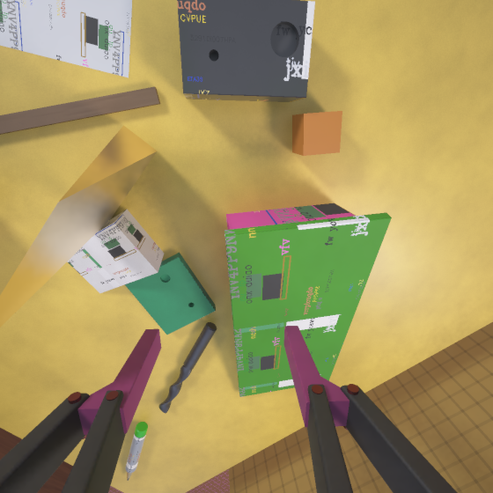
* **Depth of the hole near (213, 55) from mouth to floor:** 9 mm
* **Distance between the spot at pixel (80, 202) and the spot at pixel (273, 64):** 148 mm
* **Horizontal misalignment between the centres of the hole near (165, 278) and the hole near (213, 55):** 175 mm
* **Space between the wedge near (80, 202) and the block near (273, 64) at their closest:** 45 mm
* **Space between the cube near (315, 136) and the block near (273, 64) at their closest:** 9 mm
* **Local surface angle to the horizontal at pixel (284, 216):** 90°
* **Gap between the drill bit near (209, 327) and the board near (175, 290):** 12 mm
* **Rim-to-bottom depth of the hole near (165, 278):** 3 mm
